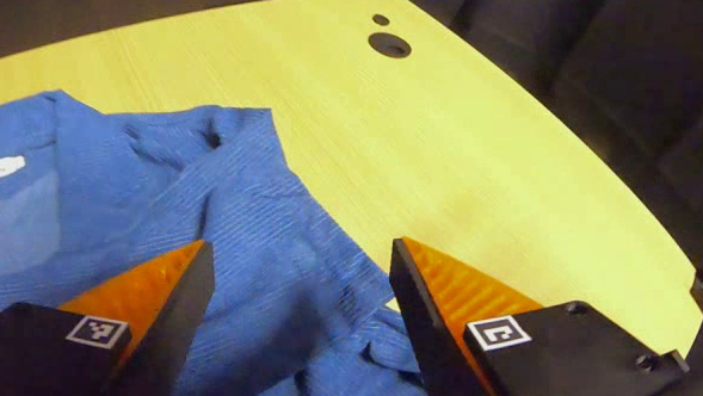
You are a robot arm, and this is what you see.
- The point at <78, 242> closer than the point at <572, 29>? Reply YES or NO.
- YES
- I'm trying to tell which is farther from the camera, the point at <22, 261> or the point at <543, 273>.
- the point at <543, 273>
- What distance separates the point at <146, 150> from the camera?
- approx. 9.1 in
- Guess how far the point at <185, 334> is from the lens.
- approx. 4.5 in
